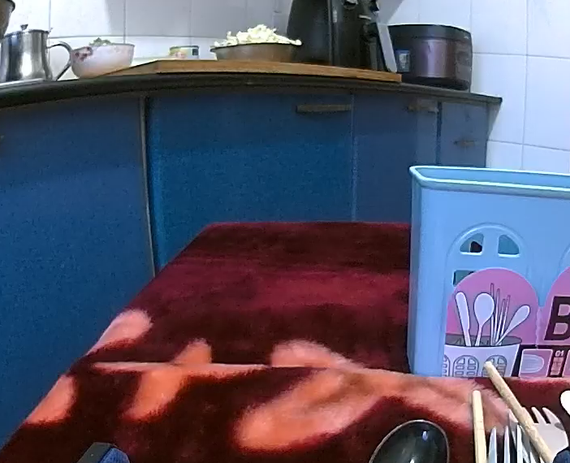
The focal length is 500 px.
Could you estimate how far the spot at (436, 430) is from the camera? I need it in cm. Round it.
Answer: Depth: 19 cm.
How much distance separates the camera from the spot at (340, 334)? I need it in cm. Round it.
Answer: Close to 33 cm.
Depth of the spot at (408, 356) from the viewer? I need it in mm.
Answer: Close to 303 mm.
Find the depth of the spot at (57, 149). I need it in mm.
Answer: About 560 mm from the camera.
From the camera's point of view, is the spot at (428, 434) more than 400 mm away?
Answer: No.
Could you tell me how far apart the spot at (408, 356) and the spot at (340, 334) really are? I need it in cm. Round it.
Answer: About 5 cm apart.
